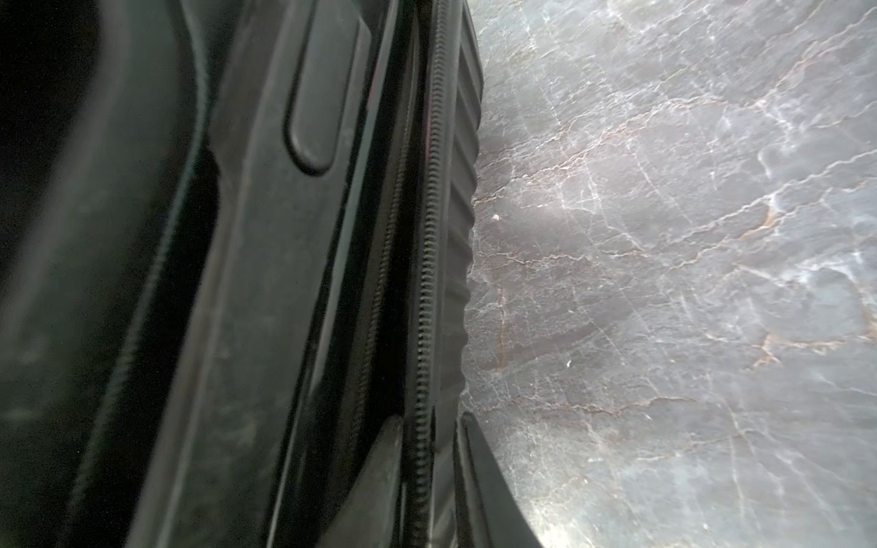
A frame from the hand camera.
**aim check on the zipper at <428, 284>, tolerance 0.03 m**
No.

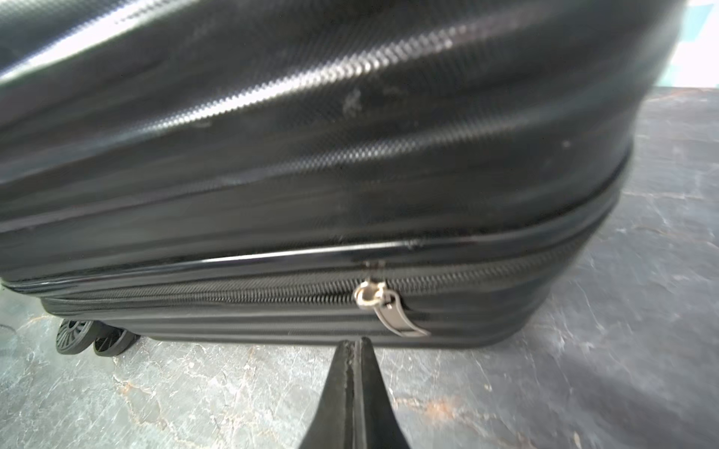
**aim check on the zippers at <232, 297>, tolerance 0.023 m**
No.

